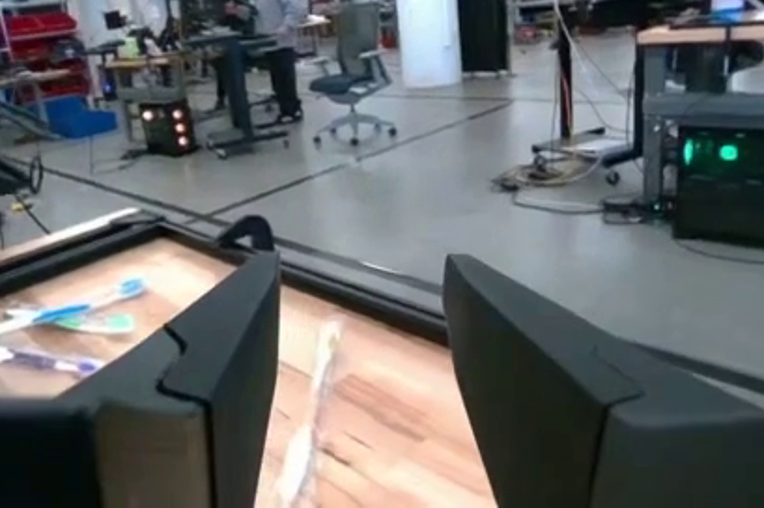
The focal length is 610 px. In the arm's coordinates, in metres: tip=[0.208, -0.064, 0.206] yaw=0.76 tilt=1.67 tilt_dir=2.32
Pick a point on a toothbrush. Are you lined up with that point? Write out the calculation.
Toothbrush: pixel (301, 449)
Where the gripper would land, going straight down: below the picture
Offset right in the picture ≈ -0.044 m
Offset up in the picture ≈ 0.239 m
Picture right, in the arm's axes = (cos(yaw), sin(yaw)) = (cos(0.76), sin(0.76)) = (0.725, 0.689)
Picture up, in the arm's axes = (-sin(yaw), cos(yaw)) = (-0.689, 0.725)
Move = offset right · picture right + offset up · picture up = -0.044 · (0.725, 0.689) + 0.239 · (-0.689, 0.725) = (-0.197, 0.143) m
Goal = tip + move = (0.208, -0.064) + (-0.197, 0.143) = (0.011, 0.079) m
Length of the move = √((-0.197)² + 0.143²) = 0.243 m
Lined up (within 0.02 m)? 0.243 ≥ 0.02, so no
